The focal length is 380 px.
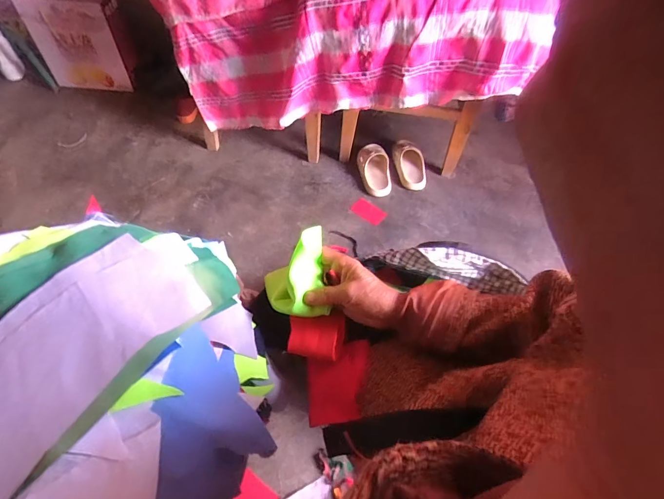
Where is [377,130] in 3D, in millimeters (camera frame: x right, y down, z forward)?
(171, -447, 1436)

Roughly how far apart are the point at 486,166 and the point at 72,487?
131.4 cm

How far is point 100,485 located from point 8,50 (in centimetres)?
167.8

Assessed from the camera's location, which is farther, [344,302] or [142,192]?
[142,192]

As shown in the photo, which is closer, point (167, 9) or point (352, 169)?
point (167, 9)

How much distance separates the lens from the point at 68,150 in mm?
1233

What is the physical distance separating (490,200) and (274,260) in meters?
0.69

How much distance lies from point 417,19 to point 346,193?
51.3 centimetres

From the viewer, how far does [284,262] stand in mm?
1041

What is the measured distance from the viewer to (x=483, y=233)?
1.13 metres

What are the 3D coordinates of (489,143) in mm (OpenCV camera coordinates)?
(554, -373, 1344)

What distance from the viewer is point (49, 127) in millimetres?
1334

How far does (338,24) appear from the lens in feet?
2.82

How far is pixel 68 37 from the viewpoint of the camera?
1.26m

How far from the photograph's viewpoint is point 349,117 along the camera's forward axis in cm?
117.1

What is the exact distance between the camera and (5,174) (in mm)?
1180

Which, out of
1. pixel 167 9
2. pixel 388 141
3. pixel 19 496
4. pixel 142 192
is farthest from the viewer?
pixel 388 141

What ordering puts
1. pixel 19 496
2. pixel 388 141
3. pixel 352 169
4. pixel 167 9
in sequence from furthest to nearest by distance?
1. pixel 388 141
2. pixel 352 169
3. pixel 167 9
4. pixel 19 496

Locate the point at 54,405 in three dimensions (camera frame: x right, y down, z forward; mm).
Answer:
(-210, 118, 289)

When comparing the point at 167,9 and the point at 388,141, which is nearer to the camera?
the point at 167,9

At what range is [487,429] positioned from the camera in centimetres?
26.1

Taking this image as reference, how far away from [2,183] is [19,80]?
0.55 m

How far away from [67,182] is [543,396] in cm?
133.8
